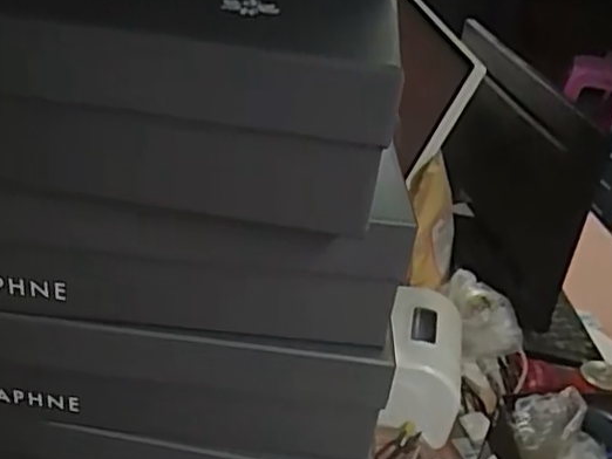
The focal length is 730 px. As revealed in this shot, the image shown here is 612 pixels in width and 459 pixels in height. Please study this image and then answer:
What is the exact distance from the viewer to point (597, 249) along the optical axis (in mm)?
1557

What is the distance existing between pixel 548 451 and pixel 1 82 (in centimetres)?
65.6

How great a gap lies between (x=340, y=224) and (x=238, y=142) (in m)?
0.07

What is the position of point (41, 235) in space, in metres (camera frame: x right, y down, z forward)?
(-0.155, 0.004, 0.423)

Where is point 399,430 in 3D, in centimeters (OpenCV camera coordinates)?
(11.3, 24.5, 88.9)

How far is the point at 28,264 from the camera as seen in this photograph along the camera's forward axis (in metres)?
0.44

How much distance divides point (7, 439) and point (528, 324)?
80.4 cm

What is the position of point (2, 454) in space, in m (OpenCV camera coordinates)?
(-0.229, 0.170, 0.532)

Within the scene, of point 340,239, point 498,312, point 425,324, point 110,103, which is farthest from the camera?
point 498,312

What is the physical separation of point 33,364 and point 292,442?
184 millimetres

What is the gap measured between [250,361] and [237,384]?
0.02m

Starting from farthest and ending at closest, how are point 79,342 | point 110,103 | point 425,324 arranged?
point 425,324 > point 79,342 > point 110,103

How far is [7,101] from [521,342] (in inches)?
34.22

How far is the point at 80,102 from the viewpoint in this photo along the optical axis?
37.1 centimetres

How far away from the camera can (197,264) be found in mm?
431

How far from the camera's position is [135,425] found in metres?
0.51

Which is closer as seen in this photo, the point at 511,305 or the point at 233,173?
the point at 233,173

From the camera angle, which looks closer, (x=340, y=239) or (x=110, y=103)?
(x=110, y=103)

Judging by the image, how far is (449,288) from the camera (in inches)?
43.30

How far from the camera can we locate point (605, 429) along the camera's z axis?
0.79m

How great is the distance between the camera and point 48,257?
1.423 feet

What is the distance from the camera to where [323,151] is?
0.38 m

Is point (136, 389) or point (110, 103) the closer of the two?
point (110, 103)
